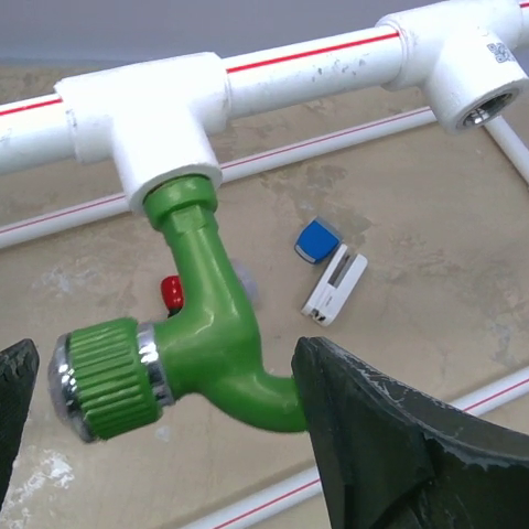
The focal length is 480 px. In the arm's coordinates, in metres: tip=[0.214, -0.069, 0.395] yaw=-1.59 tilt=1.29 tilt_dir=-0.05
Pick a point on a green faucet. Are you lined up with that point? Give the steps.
Green faucet: at (127, 364)
Spot straight below the gripper: (175, 356)
Error right in the picture: about -0.015 m
Error up in the picture: about -0.002 m
Picture right, in the arm's axes = (cos(yaw), sin(yaw)) = (cos(-1.59), sin(-1.59)) = (-0.019, -1.000)
Picture up, in the arm's axes = (-sin(yaw), cos(yaw)) = (1.000, -0.019)
Move = error right * picture right + error up * picture up = -0.015 * (-0.019, -1.000) + (-0.002) * (1.000, -0.019) = (-0.002, 0.015) m
New position = tip + move = (0.214, -0.069) + (-0.002, 0.015) = (0.212, -0.054) m
Distance to move = sqrt((-0.002)^2 + 0.015^2) = 0.015 m
Lined up (within 0.02 m)? 0.015 < 0.02, so yes
